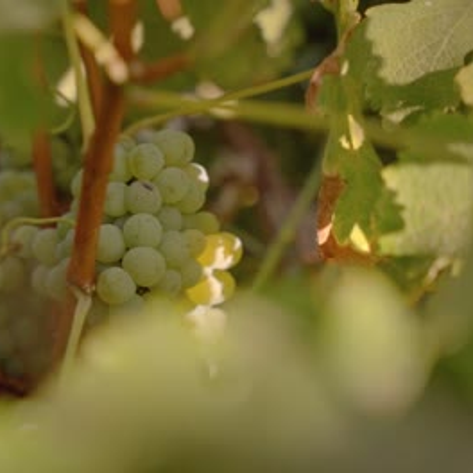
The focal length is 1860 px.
Checking the green leaf seen at (434, 208) against the surface at (375, 323), the farther from the camera turns out to be the green leaf seen at (434, 208).
The distance from the surface at (398, 235) to the green leaf seen at (434, 208) is 21mm.
The camera's distance to the surface at (439, 197) comes out to 682mm.
The z-distance from the camera to the surface at (167, 167) is 836mm.
The distance between the lens and the surface at (398, 235) is 695mm.
The straight-line distance between the surface at (375, 323) and the surface at (167, 167) is 322mm.
